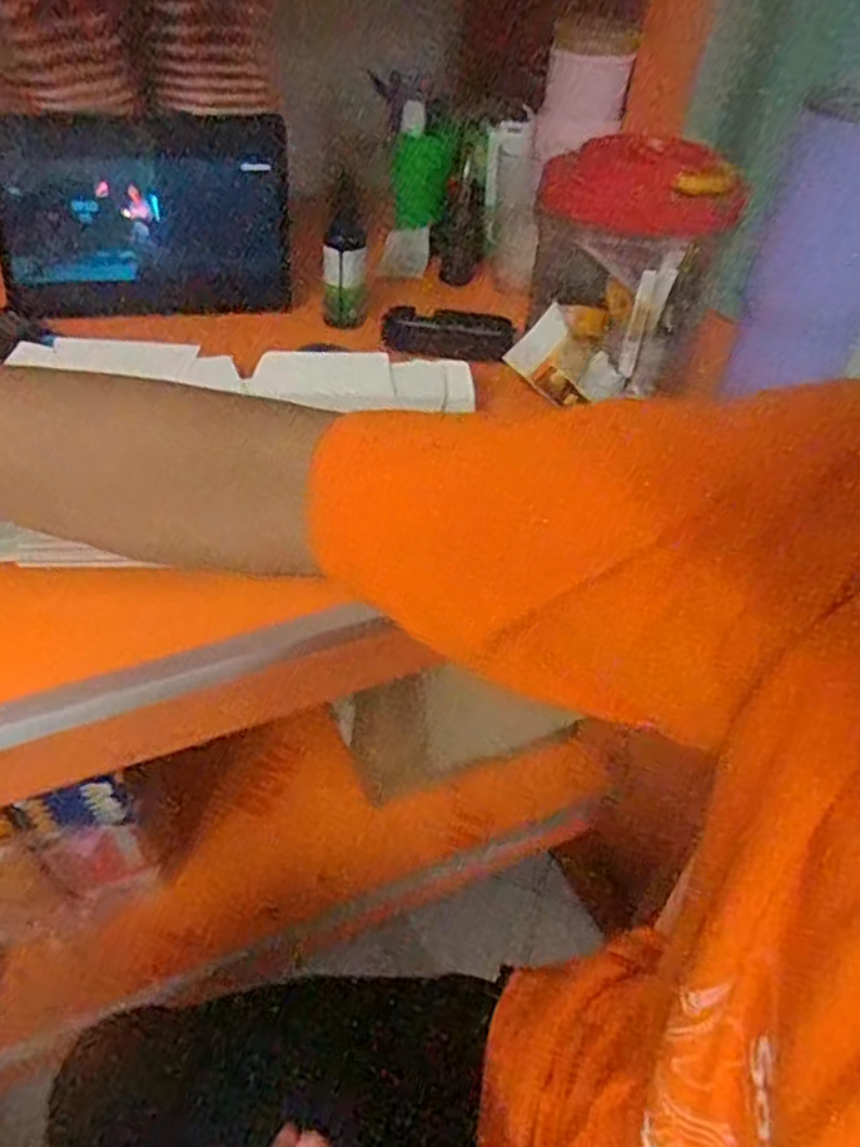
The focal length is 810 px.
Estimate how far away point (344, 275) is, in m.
0.695
